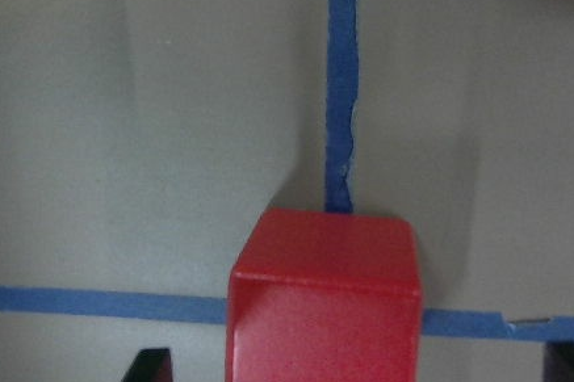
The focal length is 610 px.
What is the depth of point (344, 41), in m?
0.19
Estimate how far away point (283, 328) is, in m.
0.16
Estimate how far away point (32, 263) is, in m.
0.21
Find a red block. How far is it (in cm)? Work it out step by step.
Location: (325, 301)
Edge pixels: (229, 322), (418, 338)
Size in pixels = √((418 - 229)² + (338 - 322)²) = 190 px
Physical size ≈ 4.9 cm
Depth = focal length × physical size / size in pixels = 610 × 4.9 / 190 = 15.7 cm
